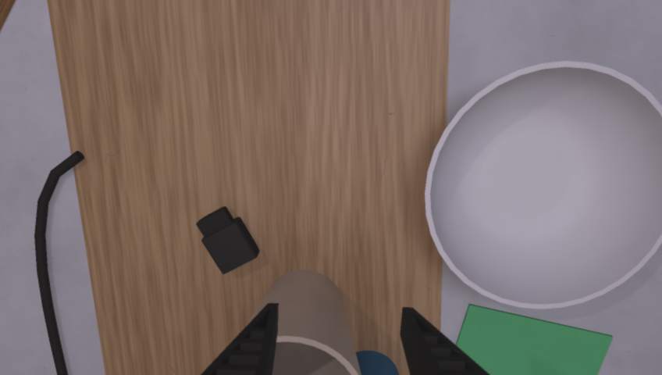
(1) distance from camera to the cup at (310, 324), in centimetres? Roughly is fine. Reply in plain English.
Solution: The range from the camera to the cup at (310, 324) is 24 centimetres.
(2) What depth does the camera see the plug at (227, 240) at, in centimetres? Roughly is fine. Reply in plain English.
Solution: The distance between the lens and the plug at (227, 240) is 31 centimetres.
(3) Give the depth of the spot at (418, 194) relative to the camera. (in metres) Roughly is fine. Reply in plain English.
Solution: The spot at (418, 194) has a depth from the camera of 0.32 metres.
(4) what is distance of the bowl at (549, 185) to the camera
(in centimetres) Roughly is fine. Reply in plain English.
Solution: The camera is separated from the bowl at (549, 185) by 31 centimetres.
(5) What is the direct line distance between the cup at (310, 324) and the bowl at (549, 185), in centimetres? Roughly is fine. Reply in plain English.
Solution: The real-world distance between the cup at (310, 324) and the bowl at (549, 185) is approximately 18 centimetres.
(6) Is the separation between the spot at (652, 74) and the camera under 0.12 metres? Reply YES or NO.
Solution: NO
